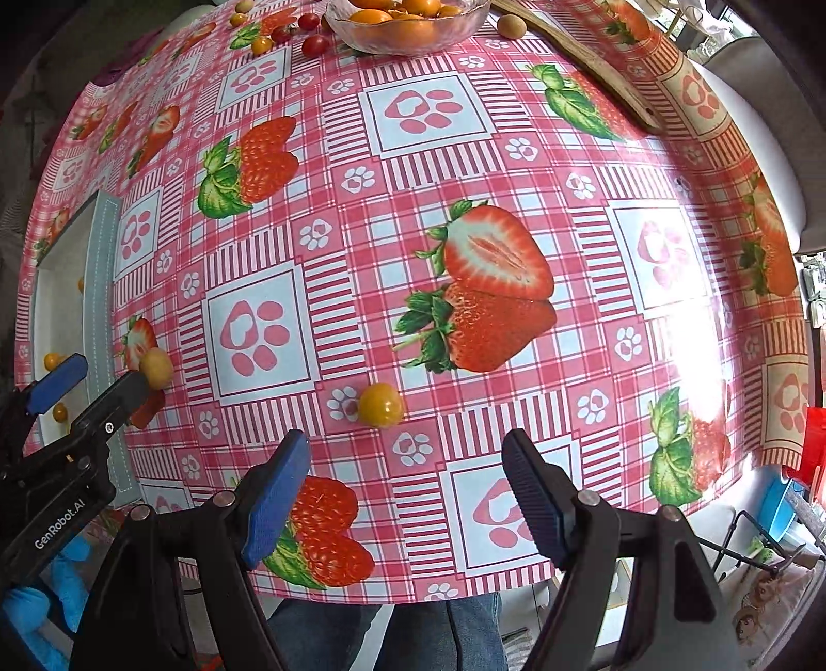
Question: To widen the gap between the yellow cherry tomato at pixel [381, 406] and the brown fruit at pixel [155, 367], which way in the picture should the yellow cherry tomato at pixel [381, 406] be slid, left or right?
Answer: Right

Question: If the image were mirrored left to right before planning, on which side, right or left, would the brown fruit at pixel [155, 367] appear?
Answer: Right

